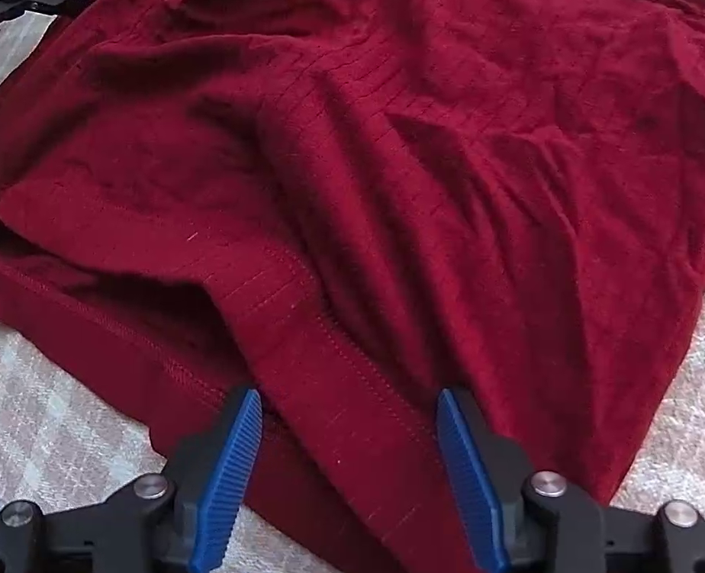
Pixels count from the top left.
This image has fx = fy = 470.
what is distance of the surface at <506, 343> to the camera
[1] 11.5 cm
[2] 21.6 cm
[1] 11.5 cm

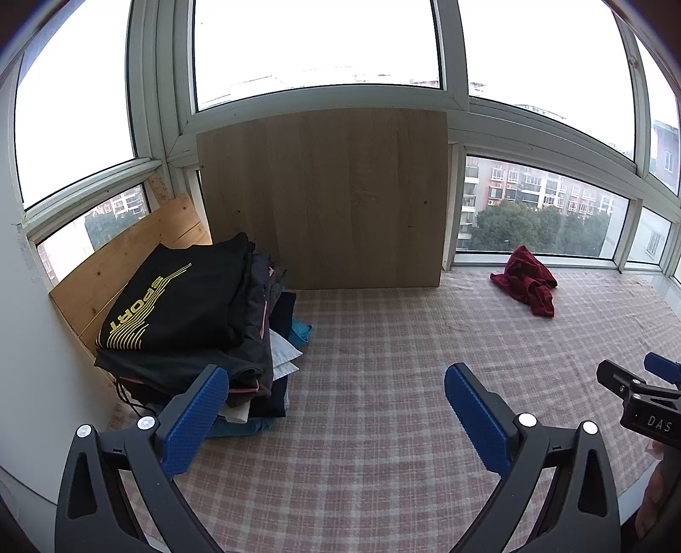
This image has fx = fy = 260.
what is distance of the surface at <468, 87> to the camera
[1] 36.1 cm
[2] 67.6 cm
[1] 36.1 cm

